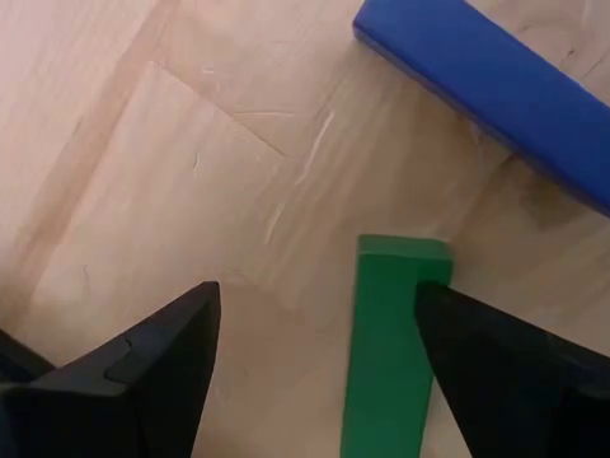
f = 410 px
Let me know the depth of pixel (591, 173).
8.5 cm.

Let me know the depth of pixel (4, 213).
13.0 cm.

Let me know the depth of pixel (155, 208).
12.3 cm.

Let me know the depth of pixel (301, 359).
13.6 cm.

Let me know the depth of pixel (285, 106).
10.9 cm.

